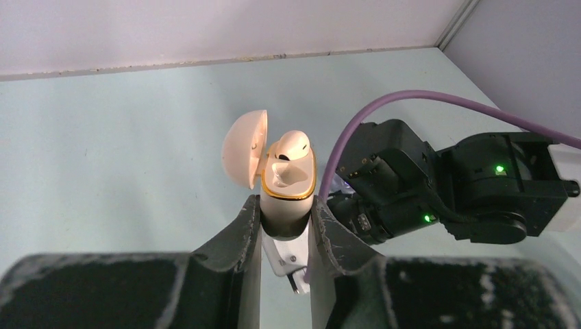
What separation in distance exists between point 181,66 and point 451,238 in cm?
61.4

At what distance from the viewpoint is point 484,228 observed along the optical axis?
0.23 meters

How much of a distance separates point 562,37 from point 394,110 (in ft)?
1.42

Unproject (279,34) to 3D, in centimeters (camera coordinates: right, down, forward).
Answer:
(-3.0, -29.1, 65.8)

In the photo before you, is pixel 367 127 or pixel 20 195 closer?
pixel 367 127

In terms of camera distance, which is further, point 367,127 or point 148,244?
point 148,244

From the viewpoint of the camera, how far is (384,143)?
22.8cm

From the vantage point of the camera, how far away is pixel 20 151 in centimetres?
41.6

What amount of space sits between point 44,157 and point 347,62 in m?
0.64

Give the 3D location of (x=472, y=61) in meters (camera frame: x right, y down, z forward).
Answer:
(0.534, -0.307, 0.868)

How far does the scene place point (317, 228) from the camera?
99 mm

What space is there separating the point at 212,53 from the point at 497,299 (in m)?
0.67

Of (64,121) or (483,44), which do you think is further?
(483,44)

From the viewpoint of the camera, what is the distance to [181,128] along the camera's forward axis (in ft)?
1.65

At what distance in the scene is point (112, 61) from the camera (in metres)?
0.55

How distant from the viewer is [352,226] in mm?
306

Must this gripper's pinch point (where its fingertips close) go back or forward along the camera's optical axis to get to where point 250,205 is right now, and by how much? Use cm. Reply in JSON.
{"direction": "back", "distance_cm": 2.7}

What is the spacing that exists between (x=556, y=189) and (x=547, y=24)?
738mm

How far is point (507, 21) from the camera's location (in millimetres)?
768

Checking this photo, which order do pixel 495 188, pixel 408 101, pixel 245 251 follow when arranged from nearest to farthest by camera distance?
1. pixel 245 251
2. pixel 495 188
3. pixel 408 101

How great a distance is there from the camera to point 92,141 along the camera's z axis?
451 millimetres

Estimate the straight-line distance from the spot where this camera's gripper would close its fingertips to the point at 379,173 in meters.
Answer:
0.12

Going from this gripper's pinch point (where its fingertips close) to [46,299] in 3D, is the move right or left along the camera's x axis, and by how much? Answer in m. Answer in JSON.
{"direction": "left", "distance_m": 0.025}

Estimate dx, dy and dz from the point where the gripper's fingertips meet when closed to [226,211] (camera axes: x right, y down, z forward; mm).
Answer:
(-97, 50, 288)

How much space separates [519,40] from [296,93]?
0.62m

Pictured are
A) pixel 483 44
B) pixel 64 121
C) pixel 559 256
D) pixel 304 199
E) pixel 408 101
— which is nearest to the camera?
pixel 304 199

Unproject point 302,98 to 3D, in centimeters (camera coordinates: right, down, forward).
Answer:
(2.1, -14.0, 62.3)
